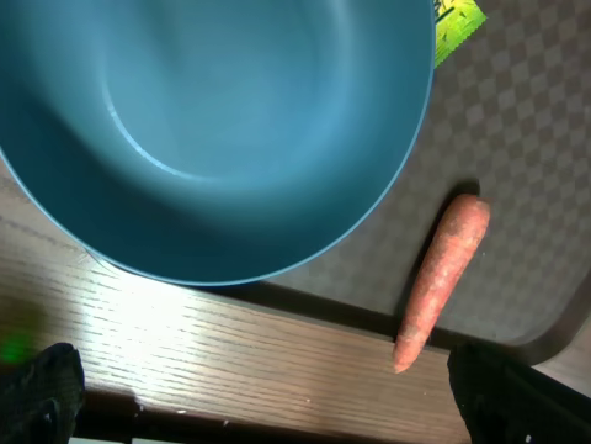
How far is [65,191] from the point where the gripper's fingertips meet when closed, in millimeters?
130

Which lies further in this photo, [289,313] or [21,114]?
[289,313]

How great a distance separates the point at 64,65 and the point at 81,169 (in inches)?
1.88

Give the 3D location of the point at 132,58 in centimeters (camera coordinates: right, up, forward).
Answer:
(-8.2, 8.1, 19.3)

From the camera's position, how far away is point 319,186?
0.771 ft

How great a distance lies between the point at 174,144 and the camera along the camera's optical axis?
21.6cm

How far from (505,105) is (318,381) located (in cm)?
24.1

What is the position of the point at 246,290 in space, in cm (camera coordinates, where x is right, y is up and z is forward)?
(-3.3, -4.6, 26.5)

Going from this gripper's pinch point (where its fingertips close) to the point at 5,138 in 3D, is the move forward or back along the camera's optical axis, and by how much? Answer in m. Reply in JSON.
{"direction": "forward", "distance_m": 0.051}

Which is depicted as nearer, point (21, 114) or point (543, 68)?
point (21, 114)

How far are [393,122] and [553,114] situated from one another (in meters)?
0.14

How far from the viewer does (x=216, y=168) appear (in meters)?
0.23

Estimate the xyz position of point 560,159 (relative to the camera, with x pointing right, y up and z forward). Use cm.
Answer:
(19.2, 4.5, 30.5)

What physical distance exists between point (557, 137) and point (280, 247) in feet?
0.72

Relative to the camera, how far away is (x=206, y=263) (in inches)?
8.16

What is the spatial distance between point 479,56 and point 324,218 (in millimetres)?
146

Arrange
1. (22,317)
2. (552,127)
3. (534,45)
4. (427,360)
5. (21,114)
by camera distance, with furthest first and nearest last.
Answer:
(427,360)
(552,127)
(534,45)
(22,317)
(21,114)

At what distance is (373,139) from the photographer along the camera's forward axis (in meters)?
0.23

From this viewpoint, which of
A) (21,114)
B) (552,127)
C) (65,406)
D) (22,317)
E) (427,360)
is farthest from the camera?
(427,360)

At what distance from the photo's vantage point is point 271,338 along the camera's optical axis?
11.56 inches

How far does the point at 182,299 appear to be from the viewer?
26.3cm

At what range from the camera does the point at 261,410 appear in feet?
1.03

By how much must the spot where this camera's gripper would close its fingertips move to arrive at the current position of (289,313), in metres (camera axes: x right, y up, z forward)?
(0.005, -0.028, 0.176)

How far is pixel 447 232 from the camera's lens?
276 millimetres

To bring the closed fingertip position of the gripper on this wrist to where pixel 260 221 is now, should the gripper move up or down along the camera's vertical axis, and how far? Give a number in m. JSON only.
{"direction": "up", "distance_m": 0.034}

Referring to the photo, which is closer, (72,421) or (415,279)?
(72,421)

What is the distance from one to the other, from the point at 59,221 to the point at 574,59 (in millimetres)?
326
